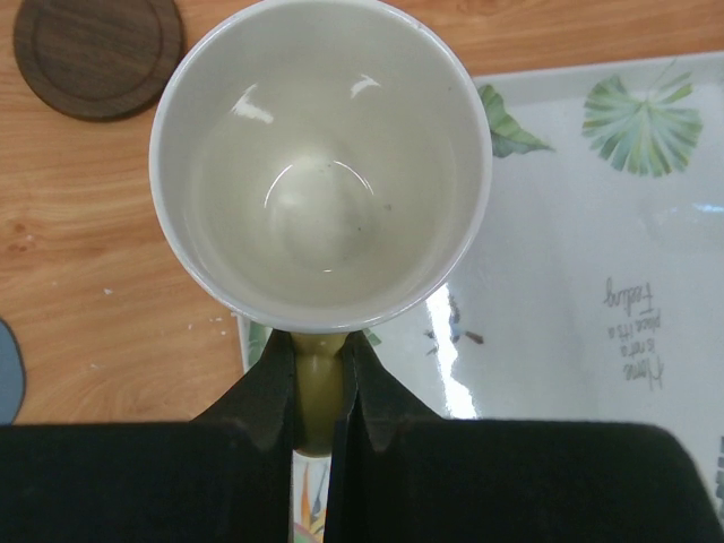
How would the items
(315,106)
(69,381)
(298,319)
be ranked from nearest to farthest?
(298,319) < (315,106) < (69,381)

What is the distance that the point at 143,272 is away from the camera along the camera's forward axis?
25.5cm

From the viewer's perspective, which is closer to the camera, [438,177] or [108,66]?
[438,177]

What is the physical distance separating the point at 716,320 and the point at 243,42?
0.294 meters

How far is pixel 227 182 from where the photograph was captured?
0.131m

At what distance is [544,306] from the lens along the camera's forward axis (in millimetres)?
272

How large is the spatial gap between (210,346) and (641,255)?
243 mm

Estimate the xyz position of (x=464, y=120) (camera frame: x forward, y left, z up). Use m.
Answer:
(0.118, -0.024, 0.036)

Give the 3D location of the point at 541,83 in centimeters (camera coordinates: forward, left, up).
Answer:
(27.7, -9.9, 10.5)

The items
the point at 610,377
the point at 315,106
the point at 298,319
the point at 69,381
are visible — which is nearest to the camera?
the point at 298,319

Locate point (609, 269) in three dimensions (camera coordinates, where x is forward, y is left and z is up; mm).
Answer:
(278, -136, 1)

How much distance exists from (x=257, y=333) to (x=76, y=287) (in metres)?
0.101

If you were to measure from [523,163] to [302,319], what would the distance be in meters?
0.208

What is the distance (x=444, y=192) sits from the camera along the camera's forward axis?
12.5 cm

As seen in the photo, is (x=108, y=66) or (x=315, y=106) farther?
(x=108, y=66)

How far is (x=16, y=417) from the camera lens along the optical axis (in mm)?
241

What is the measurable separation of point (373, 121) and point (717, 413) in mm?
269

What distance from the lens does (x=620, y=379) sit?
0.274 m

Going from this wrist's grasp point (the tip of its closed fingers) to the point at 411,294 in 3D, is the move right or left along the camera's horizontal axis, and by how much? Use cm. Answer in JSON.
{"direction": "right", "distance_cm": 2.1}

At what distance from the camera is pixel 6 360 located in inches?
9.48

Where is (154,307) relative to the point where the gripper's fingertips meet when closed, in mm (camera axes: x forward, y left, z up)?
(105, 101, 1)

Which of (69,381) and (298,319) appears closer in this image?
(298,319)

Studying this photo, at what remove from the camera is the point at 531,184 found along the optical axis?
277mm

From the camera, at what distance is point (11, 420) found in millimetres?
240

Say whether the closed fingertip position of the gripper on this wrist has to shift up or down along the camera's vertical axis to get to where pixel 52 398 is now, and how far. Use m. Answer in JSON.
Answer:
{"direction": "down", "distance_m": 0.047}

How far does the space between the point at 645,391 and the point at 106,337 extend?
0.962 feet

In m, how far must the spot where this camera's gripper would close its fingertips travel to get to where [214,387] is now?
0.133
